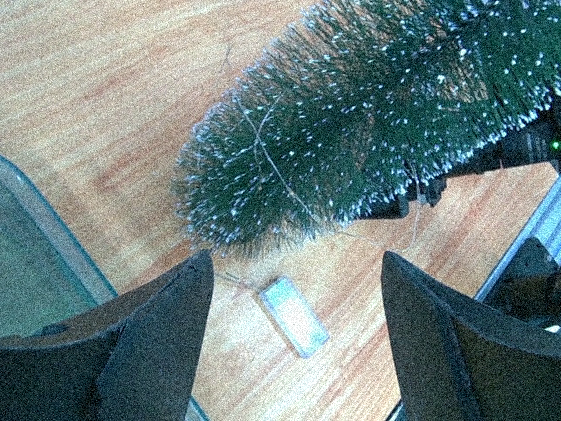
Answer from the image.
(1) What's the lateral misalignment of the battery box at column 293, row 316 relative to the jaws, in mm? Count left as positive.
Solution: +5
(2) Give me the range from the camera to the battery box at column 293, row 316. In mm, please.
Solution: 368
